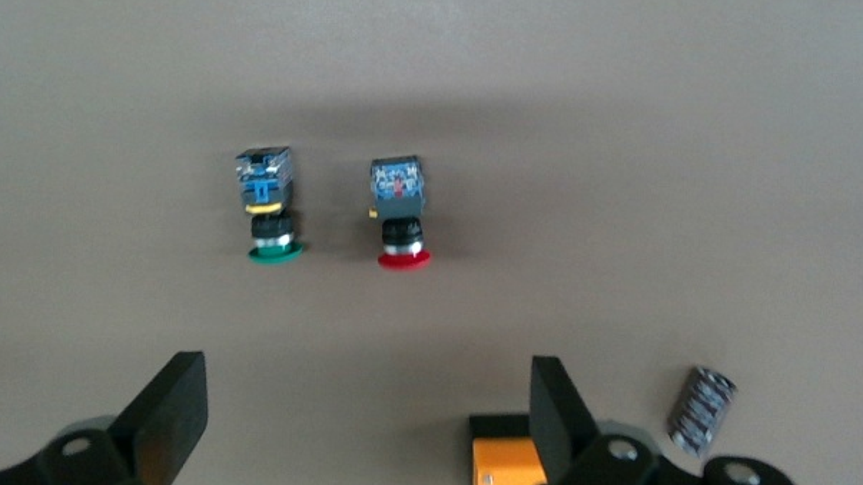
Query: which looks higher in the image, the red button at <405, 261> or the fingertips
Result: The red button at <405, 261>
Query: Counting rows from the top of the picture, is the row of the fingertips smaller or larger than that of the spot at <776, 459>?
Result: Smaller
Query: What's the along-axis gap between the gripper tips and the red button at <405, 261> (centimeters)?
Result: 22.7 centimeters
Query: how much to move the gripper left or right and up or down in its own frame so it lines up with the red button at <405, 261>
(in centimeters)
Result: Right: 1.0 centimeters, down: 3.2 centimeters
